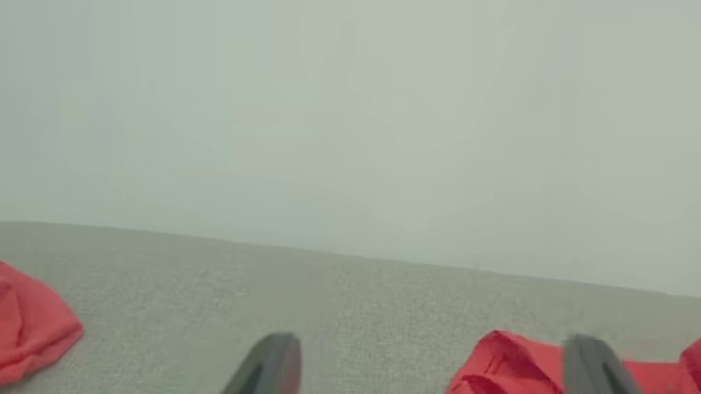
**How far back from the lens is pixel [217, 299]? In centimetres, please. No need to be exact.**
39 cm

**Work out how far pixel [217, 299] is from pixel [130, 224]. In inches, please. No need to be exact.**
13 in

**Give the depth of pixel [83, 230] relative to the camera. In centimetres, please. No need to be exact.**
51 cm

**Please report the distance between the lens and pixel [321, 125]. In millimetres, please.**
655 mm

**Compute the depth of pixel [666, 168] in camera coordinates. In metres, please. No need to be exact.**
0.65 m

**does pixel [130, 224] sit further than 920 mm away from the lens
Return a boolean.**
False

